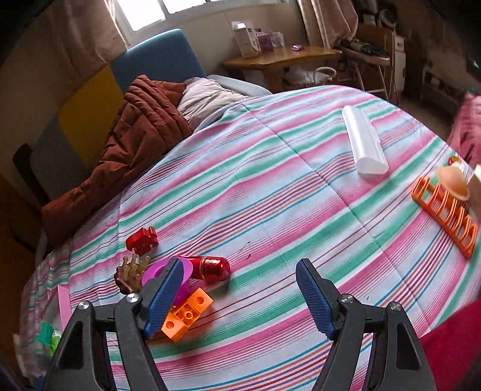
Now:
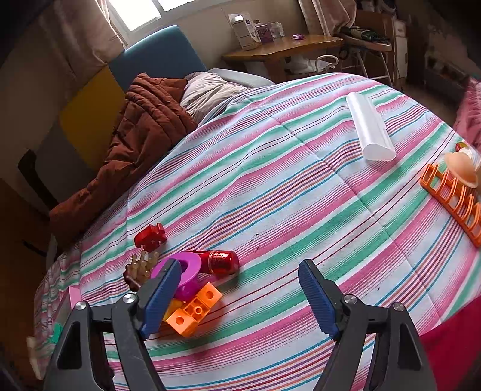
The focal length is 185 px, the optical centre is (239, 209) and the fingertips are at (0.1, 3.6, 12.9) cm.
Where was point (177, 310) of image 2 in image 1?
[168, 314]
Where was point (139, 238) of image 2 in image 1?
[131, 240]
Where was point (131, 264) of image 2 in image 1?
[122, 266]
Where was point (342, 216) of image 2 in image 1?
[333, 226]
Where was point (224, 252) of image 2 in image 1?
[215, 259]
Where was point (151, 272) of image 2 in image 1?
[142, 276]
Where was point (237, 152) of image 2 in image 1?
[231, 159]
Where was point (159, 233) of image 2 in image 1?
[151, 237]
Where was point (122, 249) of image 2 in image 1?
[112, 251]
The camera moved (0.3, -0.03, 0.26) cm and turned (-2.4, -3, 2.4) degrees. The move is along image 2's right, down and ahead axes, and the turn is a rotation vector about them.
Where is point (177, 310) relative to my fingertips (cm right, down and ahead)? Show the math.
In image 1: (168, 314)
Lens distortion: too large to triangulate
Depth by eye ≈ 14.8 cm
Right of the camera ≈ -5.7 cm
Down from the camera ≈ 9.4 cm
Offset = (right, down, depth) - fingertips = (-5.7, 9.4, 14.8) - (0.1, 3.6, 12.9) = (-5.8, 5.8, 1.9) cm
Is that point where the fingertips would close? no
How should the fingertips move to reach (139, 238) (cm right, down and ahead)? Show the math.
In image 1: (131, 240)
Lens distortion: too large to triangulate
Depth by eye ≈ 22.7 cm
Right of the camera ≈ -13.7 cm
Down from the camera ≈ 3.9 cm
Offset = (right, down, depth) - fingertips = (-13.7, 3.9, 22.7) - (0.1, 3.6, 12.9) = (-13.8, 0.3, 9.8) cm
Is that point where the fingertips would close? no
